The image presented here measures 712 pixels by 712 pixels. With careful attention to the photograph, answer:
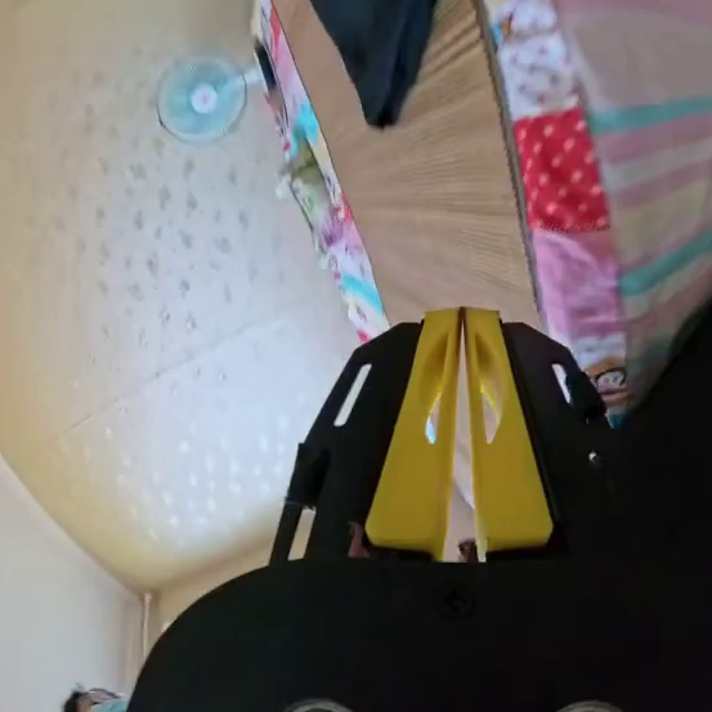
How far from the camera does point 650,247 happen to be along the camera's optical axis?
21.9cm

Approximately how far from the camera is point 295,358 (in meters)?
1.759

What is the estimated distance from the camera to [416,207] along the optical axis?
1.675ft

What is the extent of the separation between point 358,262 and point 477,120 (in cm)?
86.9

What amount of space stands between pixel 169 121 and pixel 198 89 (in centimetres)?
15.6

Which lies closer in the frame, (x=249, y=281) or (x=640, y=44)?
(x=640, y=44)

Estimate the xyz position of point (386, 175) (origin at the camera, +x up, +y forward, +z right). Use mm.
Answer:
(303, 563, 41)

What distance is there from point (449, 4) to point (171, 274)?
1563mm

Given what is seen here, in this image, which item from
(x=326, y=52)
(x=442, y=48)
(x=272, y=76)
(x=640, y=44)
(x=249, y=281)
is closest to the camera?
(x=640, y=44)

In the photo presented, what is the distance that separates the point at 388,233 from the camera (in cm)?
70.5

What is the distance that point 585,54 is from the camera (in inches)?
5.98

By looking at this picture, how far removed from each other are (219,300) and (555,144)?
1.581m

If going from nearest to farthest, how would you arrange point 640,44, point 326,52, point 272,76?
point 640,44
point 326,52
point 272,76

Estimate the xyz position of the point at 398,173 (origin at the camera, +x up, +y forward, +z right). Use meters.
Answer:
(0.283, 0.515, 0.055)

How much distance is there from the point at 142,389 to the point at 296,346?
2.607 feet

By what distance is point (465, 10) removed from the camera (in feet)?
0.681

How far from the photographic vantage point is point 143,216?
138.8 centimetres

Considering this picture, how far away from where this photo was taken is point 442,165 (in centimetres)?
37.9

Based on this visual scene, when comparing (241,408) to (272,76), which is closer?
(272,76)

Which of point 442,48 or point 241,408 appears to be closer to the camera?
point 442,48

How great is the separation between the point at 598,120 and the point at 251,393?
69.48 inches

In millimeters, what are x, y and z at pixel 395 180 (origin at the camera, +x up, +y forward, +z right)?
(282, 539, 54)

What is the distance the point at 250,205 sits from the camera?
4.834 feet
